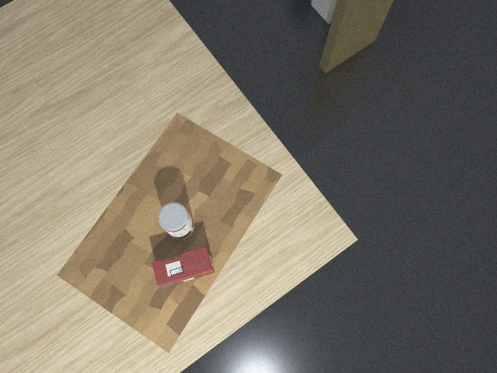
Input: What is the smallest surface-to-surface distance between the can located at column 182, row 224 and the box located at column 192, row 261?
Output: 0.05 m.
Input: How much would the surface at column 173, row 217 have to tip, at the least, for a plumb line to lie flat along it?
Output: 90 degrees.
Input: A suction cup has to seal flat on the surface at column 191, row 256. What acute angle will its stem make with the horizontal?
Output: 90 degrees.
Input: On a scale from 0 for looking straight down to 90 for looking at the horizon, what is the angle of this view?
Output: 16 degrees.
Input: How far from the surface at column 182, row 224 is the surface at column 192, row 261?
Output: 0.09 m.
